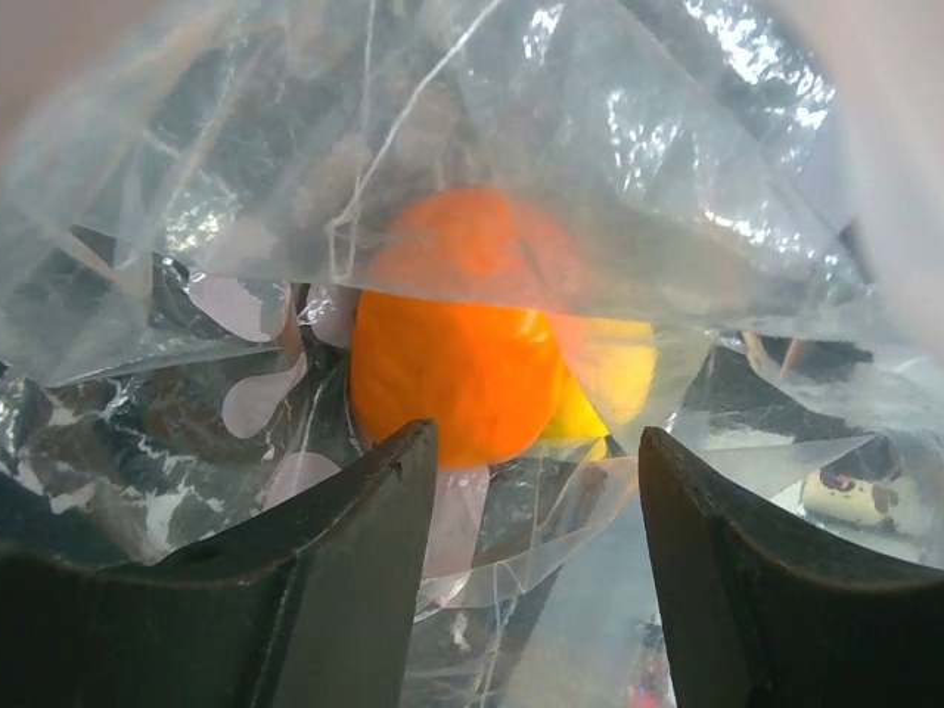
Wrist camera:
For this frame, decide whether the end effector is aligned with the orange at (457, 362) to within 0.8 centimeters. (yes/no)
no
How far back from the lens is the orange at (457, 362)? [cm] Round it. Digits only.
15
